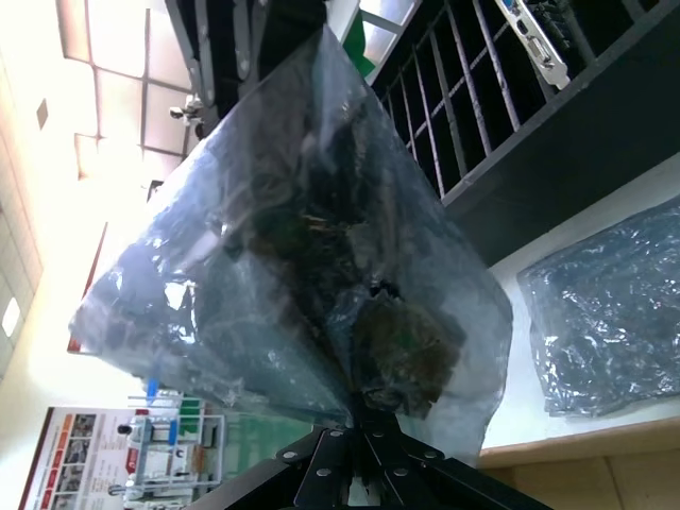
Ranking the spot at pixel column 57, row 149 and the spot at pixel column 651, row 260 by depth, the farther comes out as the spot at pixel column 57, row 149.
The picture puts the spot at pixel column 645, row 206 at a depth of 38.8 cm.
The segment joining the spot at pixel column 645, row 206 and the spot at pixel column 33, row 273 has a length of 799.9 cm.
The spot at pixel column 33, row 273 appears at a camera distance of 653.7 cm.
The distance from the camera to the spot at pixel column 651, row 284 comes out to 36.6 cm.
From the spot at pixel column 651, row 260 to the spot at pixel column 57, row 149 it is 813.9 cm.
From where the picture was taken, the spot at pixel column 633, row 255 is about 38.5 cm away.
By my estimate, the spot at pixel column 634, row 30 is 29.2 cm from the camera.
